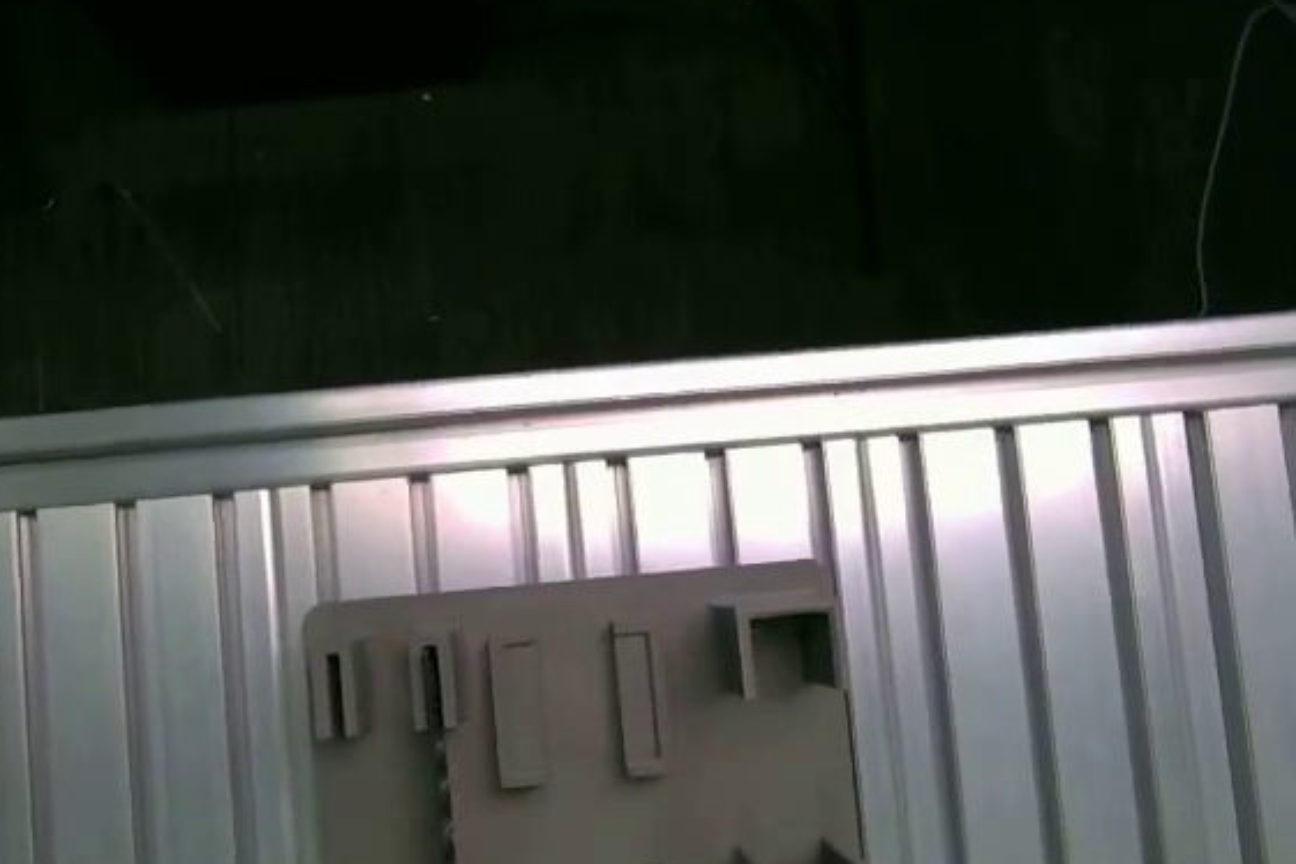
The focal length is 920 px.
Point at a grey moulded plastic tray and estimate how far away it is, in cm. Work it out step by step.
Position in the image: (539, 742)
Opposite edges: (322, 834), (853, 787)
Span in pixels = sqrt((853 - 322)**2 + (834 - 787)**2) = 533 px
Real span ~ 20.7 cm
Distance = focal length * real span / span in pixels = 920 * 20.7 / 533 = 35.7 cm
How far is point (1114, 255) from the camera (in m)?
1.213
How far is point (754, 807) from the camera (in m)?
0.353
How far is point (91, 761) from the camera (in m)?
0.356
